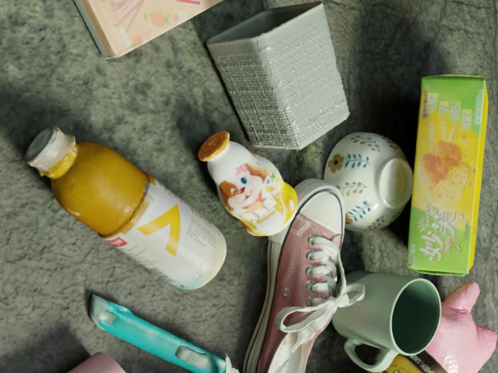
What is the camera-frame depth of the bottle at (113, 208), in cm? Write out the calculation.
Edges: (35, 137), (217, 274)
Real size across the line of sight ≈ 19.6 cm
Size in pixels = √((217 − 35)² + (274 − 137)²) = 228 px
Focal length ≈ 750 px
Depth = focal length × real size ÷ size in pixels = 750 × 19.6 ÷ 228 = 64.5 cm
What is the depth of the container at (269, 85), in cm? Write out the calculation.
Edges: (259, 12), (316, 139)
Real size across the line of sight ≈ 13.4 cm
Size in pixels = √((316 − 259)² + (139 − 12)²) = 139 px
Depth = focal length × real size ÷ size in pixels = 750 × 13.4 ÷ 139 = 72.3 cm
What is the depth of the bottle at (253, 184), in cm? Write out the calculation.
Edges: (204, 141), (288, 225)
Real size across the line of sight ≈ 11.4 cm
Size in pixels = √((288 − 204)² + (225 − 141)²) = 119 px
Depth = focal length × real size ÷ size in pixels = 750 × 11.4 ÷ 119 = 71.8 cm
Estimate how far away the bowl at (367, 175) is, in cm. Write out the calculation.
Edges: (365, 132), (365, 231)
Real size across the line of sight ≈ 11.1 cm
Size in pixels = 231 − 132 = 99 px
Depth = focal length × real size ÷ size in pixels = 750 × 11.1 ÷ 99 = 84.1 cm
